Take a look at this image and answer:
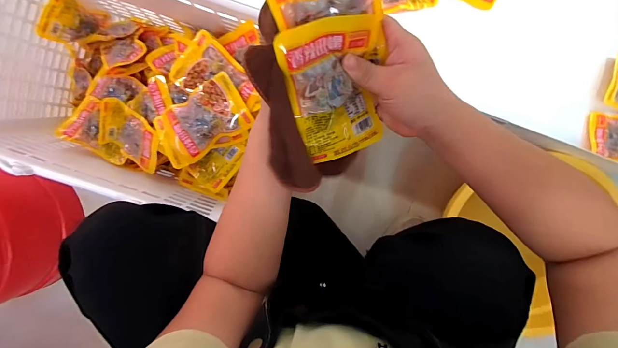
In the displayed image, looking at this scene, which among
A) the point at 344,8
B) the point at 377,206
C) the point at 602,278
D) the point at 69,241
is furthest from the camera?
the point at 377,206

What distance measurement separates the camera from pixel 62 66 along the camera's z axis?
1.812 feet

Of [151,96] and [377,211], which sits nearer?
[151,96]

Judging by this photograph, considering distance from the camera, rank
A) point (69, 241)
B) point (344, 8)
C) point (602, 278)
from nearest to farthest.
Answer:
1. point (344, 8)
2. point (602, 278)
3. point (69, 241)

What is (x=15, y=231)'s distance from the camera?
1.750ft

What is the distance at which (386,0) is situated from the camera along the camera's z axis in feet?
1.64

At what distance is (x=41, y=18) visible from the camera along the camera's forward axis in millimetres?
495

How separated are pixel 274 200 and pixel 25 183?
20.59 inches

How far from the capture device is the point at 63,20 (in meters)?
0.52

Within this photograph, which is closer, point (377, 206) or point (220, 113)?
point (220, 113)

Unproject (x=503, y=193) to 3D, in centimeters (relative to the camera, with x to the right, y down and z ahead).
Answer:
(17.7, 1.8, 28.7)

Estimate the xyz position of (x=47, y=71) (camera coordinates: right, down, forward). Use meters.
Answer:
(-0.442, -0.173, 0.532)

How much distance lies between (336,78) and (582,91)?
0.52 metres

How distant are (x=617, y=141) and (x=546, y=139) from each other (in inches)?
6.30

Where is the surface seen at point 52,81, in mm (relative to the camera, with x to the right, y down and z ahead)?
(-445, -160, 546)

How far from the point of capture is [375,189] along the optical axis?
65.8cm

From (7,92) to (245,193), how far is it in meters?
0.45

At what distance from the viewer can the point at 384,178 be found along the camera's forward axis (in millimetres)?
648

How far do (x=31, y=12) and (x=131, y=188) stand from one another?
1.026 ft

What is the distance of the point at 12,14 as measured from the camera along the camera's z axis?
0.46 m

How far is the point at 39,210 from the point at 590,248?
0.79m

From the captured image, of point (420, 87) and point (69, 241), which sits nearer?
point (420, 87)

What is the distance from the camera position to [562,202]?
0.27 m
